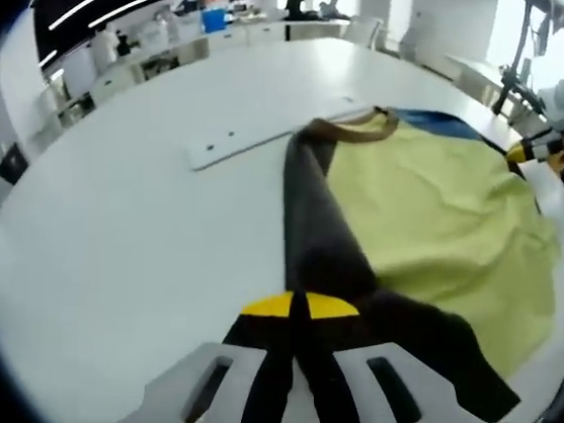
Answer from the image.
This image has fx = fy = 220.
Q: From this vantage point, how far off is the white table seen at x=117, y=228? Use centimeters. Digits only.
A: 18
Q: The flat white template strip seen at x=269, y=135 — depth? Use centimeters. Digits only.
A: 25
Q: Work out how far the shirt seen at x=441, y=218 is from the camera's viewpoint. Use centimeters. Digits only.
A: 16
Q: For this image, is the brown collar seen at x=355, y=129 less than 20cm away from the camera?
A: no
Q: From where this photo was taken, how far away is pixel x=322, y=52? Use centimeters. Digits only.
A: 53
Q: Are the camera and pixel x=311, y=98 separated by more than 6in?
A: yes
